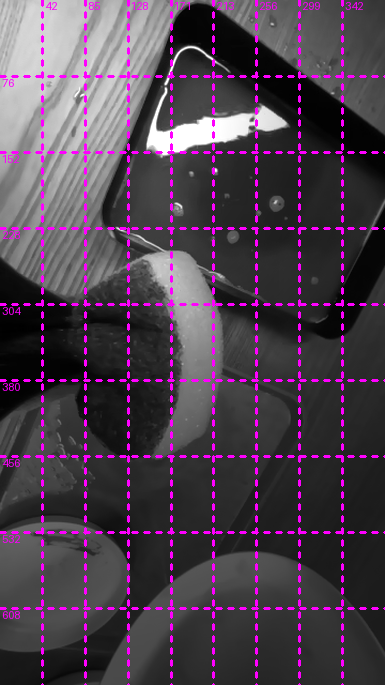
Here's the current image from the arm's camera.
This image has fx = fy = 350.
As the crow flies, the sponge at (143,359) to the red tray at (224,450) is 0.35 m.
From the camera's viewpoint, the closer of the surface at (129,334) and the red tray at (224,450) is the surface at (129,334).
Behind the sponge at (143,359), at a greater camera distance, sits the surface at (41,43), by 0.19 m.
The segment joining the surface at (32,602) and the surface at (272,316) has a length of 0.43 m.
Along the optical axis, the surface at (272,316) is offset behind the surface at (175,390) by 0.30 m.
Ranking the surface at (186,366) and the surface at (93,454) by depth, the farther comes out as the surface at (93,454).
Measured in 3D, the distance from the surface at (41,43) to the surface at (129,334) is 0.32 m.
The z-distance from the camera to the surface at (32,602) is 0.40 m.
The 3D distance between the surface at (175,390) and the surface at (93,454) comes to 0.33 m.
